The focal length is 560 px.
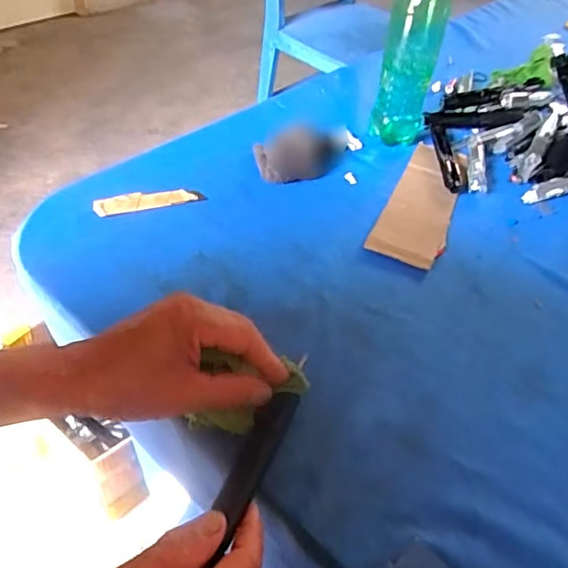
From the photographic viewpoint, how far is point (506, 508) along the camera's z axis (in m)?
0.374

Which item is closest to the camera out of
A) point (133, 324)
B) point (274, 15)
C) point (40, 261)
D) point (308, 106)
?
point (133, 324)

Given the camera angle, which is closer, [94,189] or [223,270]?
[223,270]

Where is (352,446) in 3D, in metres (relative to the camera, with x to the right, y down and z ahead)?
(0.048, 0.112, 0.393)

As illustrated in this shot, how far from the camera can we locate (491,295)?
1.686 ft

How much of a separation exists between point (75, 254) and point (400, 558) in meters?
0.358

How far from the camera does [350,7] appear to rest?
1.571 metres

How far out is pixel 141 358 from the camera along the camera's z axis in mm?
349

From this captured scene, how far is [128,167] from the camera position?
60.6 cm

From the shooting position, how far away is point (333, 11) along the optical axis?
155.9 cm

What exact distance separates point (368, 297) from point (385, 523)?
0.200 meters

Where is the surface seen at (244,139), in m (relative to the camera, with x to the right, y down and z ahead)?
(-0.046, -0.169, 0.653)

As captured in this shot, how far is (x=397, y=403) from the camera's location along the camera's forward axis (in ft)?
1.396

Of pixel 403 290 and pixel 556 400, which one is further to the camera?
pixel 403 290

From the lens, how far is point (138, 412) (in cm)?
35.7

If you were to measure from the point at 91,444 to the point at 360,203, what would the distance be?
27.13 inches

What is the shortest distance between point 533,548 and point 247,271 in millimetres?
305

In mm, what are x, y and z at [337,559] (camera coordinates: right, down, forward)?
(33, 166, 344)

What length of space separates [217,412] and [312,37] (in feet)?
4.132

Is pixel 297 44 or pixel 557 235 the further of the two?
pixel 297 44

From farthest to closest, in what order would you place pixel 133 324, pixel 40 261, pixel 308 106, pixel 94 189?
pixel 308 106, pixel 94 189, pixel 40 261, pixel 133 324

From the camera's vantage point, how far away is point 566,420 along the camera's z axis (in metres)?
0.424

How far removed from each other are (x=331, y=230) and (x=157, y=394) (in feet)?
0.878
